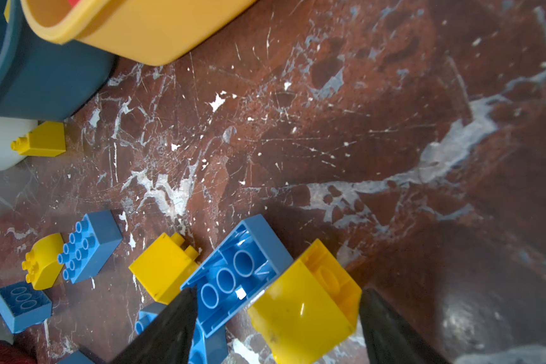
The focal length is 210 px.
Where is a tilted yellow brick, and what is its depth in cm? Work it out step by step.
Pixel: (304, 310)
Edge pixels: (267, 343), (348, 274)
Span in the image = sqrt((348 - 267)**2 + (343 - 274)**2) = 106 px
Actual span ~ 4.4 cm
Distance = focal length * actual span / span in the image = 210 * 4.4 / 106 = 8.7 cm
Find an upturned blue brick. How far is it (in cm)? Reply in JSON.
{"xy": [232, 273], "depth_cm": 11.6}
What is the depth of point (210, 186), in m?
0.15
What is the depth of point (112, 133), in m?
0.20
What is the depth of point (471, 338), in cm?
9.0
